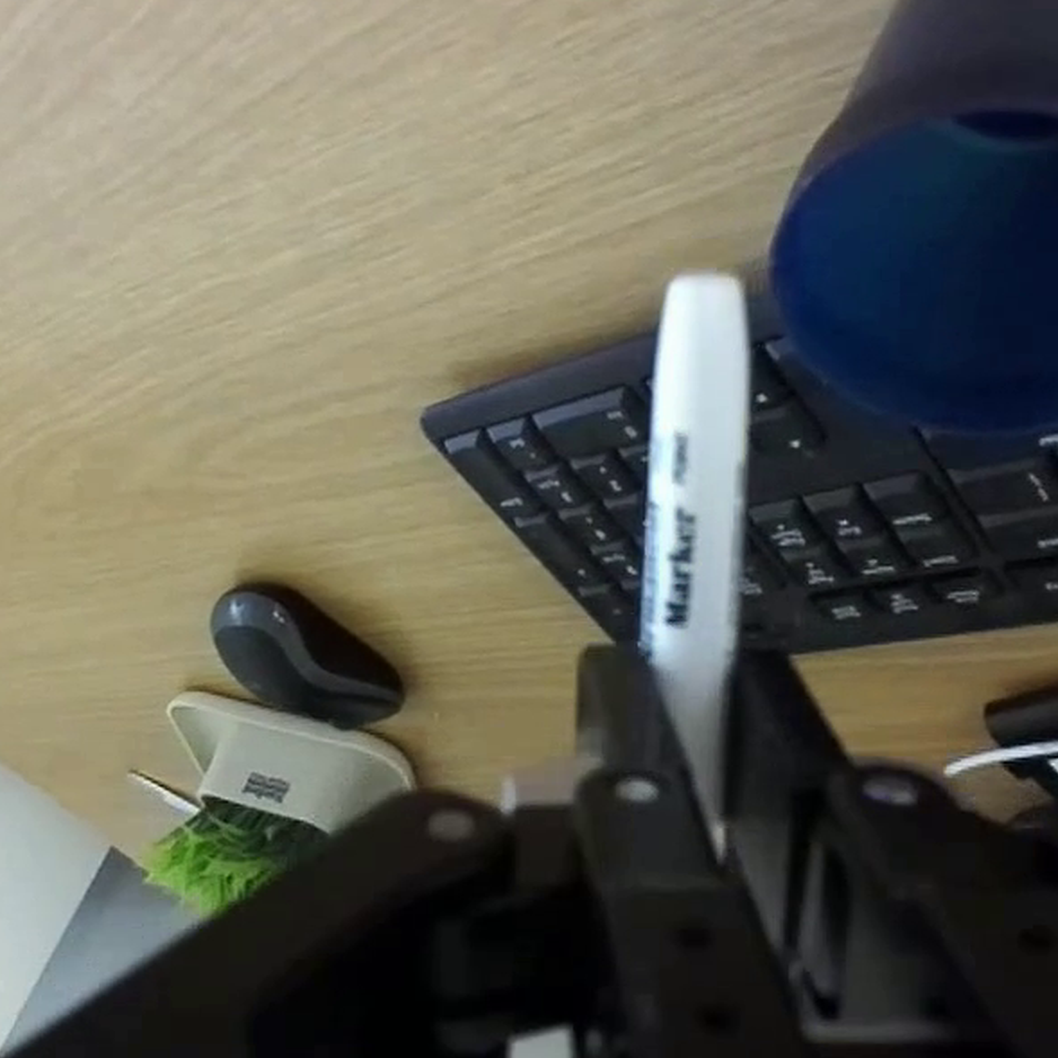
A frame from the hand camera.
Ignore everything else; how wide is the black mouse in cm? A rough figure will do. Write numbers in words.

Five centimetres

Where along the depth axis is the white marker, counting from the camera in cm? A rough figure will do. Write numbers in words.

Sixteen centimetres

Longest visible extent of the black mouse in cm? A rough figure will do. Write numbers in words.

Nine centimetres

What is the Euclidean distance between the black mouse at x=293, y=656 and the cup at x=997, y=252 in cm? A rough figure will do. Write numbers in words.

Thirty-nine centimetres

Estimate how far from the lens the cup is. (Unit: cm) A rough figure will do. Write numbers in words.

Twenty-six centimetres

